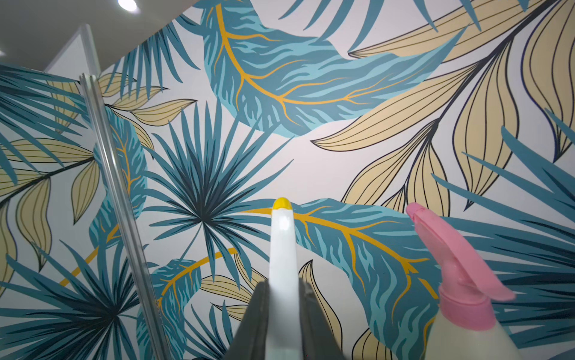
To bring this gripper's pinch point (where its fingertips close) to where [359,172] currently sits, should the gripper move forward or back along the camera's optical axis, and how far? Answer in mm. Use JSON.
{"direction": "forward", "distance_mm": 288}

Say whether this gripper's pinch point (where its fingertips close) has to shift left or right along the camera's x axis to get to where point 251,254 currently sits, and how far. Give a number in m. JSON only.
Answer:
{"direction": "left", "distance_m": 0.079}

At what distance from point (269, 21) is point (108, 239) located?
2.362 ft

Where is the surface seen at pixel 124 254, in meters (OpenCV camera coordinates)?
(-0.505, 0.229, 0.643)

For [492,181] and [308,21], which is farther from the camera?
[308,21]

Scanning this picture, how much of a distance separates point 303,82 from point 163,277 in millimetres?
680

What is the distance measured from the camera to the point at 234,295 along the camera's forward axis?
538 millimetres

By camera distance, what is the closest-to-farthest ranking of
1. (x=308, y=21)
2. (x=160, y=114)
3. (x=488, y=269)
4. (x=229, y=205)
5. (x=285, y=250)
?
(x=285, y=250) < (x=488, y=269) < (x=308, y=21) < (x=229, y=205) < (x=160, y=114)

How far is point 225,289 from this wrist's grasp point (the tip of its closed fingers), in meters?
0.535

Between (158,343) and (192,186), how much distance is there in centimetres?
52.3

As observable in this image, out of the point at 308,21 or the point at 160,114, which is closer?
the point at 308,21

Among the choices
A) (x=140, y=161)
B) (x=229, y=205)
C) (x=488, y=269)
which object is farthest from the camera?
(x=140, y=161)

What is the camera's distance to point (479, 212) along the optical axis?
0.319m

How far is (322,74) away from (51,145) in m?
0.715

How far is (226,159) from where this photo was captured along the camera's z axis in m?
0.498

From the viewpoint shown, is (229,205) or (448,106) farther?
(229,205)

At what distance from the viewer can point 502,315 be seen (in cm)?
32.3

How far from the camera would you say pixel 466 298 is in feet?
0.458

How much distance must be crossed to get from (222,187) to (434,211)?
0.448 m

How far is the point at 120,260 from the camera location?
631 millimetres

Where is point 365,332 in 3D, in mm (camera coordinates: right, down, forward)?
(169, 295, 412)

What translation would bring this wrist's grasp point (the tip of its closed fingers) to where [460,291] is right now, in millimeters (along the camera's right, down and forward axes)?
(124, 24, 46)

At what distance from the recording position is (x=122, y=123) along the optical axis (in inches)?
24.74

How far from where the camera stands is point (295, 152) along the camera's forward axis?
429 millimetres

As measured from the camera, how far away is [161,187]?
59.7 centimetres

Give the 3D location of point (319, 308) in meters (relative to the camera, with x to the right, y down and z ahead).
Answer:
(0.014, 0.045, 0.074)

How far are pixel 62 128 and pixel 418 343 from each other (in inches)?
38.64
